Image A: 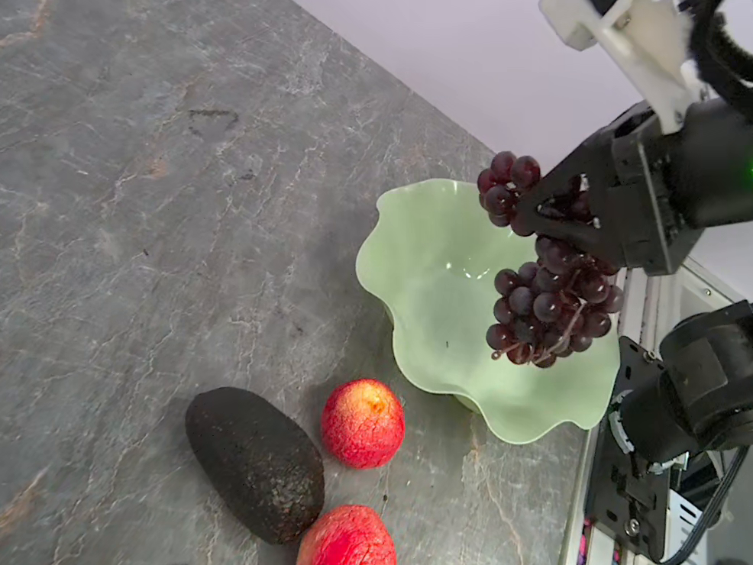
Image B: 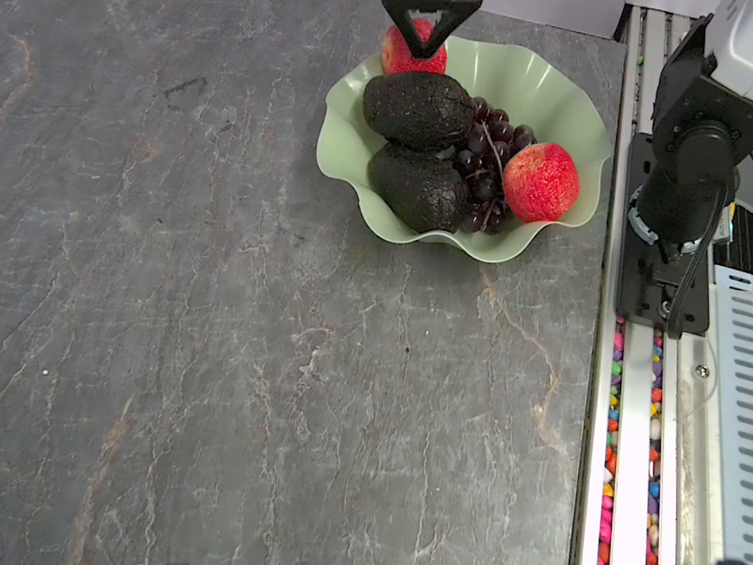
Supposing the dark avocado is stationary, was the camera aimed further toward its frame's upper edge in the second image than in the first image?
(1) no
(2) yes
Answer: 1
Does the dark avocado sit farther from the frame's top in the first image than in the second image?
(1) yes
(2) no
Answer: 1
